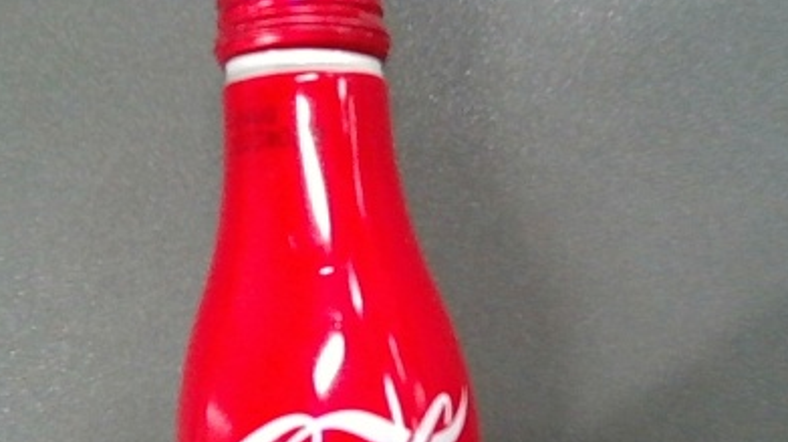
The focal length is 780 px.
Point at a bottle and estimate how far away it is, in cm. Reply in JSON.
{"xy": [325, 432], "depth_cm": 10.8}
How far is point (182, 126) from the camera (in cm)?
15.5
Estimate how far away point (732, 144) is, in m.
0.151
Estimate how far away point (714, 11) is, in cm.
14.9
